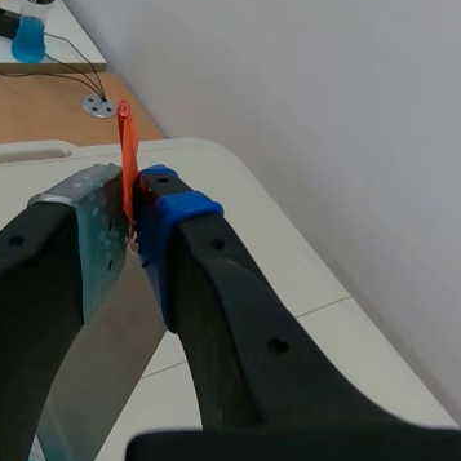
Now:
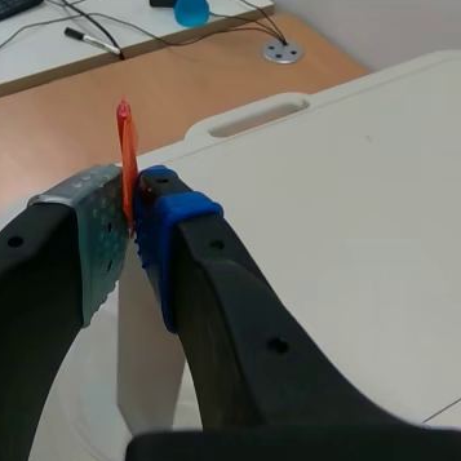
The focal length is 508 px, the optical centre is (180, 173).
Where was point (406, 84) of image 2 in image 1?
[156, 156]
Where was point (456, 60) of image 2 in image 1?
[203, 147]
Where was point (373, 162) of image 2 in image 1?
hidden
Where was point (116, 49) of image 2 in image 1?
out of view
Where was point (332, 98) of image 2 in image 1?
[93, 154]
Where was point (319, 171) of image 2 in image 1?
hidden
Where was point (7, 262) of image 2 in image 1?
on the gripper
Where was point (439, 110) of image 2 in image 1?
hidden
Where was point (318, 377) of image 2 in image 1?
on the gripper
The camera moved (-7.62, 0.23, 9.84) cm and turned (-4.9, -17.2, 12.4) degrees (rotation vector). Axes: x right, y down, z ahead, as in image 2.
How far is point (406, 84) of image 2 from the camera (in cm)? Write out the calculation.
Match in image 1: (156, 156)
Lens distortion: small
With the camera's turn undone = (156, 156) rotated by (4.9, 17.2, -12.4) degrees = (302, 100)
Disparity in x = 302 − 406 = -104 px
Pixels from centre = 302 − 180 = 122 px
Depth = (focal length × move right − pixels from centre × move ahead) / disparity = (508 × (-7.62) − 122 × 9.84) / (-104) = (-3870.96 − 1200.48) / (-104) = -5071.44 / (-104) = 48.8 cm
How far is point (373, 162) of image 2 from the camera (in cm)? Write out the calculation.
Match in image 1: hidden, so can't triangulate
Depth ≈ 41.8 cm
